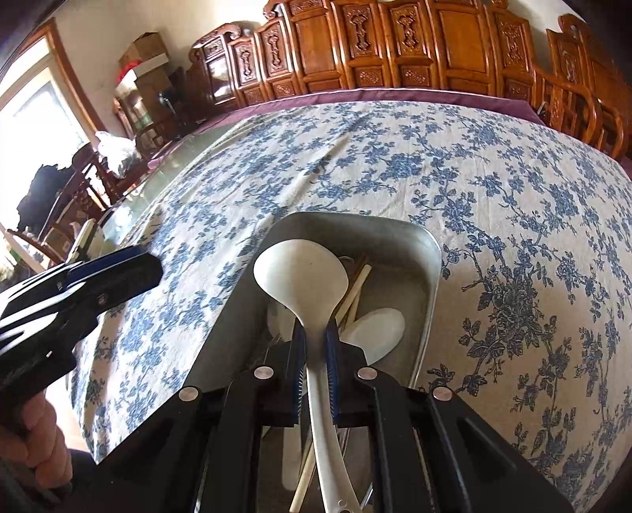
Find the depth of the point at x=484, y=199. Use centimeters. 20.9 centimeters
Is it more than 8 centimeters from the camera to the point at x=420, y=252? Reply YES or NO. YES
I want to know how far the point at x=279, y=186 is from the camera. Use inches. 12.4 inches
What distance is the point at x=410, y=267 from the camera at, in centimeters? 17.6 centimeters
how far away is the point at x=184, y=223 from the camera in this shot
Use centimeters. 33.6 centimeters
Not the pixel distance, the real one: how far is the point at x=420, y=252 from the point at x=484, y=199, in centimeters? 14.0 centimeters
